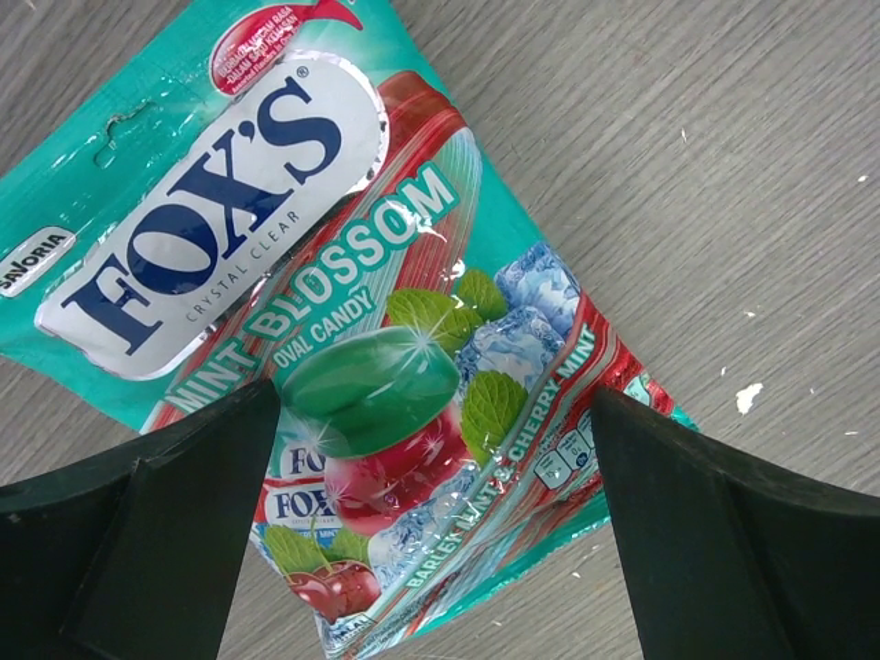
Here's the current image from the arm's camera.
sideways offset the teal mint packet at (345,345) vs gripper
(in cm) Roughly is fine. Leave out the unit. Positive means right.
-2
